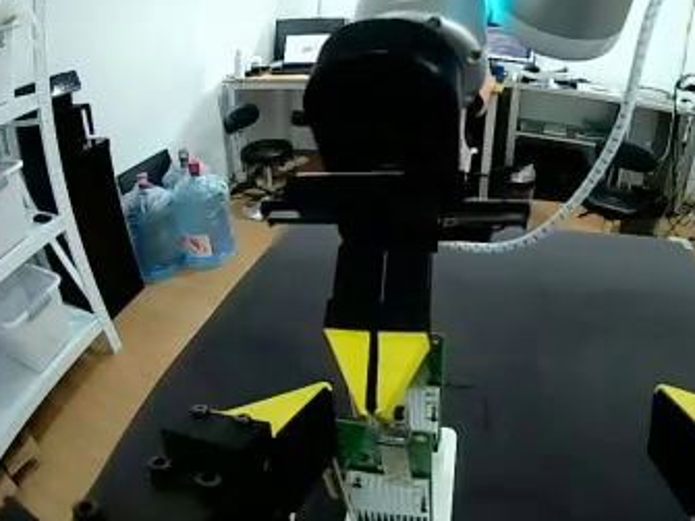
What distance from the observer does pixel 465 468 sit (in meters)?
0.333

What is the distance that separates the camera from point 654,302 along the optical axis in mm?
469

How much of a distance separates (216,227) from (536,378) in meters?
1.871

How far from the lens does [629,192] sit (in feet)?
6.109

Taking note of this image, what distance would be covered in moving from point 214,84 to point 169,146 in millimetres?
541

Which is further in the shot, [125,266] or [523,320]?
[125,266]

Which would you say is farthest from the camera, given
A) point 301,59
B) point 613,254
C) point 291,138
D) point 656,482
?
point 291,138

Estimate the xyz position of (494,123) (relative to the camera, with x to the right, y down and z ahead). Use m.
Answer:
(0.818, -0.790, 2.309)

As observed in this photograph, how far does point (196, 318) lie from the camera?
1785mm

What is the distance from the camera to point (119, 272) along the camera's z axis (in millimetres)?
1813

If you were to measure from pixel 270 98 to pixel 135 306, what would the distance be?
6.291 ft

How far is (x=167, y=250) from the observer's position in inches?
79.68

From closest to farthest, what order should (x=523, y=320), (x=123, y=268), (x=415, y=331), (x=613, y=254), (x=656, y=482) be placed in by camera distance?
(x=415, y=331), (x=656, y=482), (x=523, y=320), (x=613, y=254), (x=123, y=268)

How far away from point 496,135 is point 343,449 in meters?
2.520

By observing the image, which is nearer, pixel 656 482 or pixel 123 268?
pixel 656 482

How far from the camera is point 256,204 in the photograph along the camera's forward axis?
2719 mm

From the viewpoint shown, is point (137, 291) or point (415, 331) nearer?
point (415, 331)

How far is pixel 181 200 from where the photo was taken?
195.5cm

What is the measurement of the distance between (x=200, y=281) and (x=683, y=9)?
3324 millimetres

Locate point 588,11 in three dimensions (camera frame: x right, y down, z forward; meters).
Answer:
(0.137, -0.156, 0.206)

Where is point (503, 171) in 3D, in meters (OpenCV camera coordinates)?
(0.863, -0.506, 2.305)

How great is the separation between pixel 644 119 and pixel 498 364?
99.69 inches

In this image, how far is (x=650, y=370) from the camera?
0.378 m
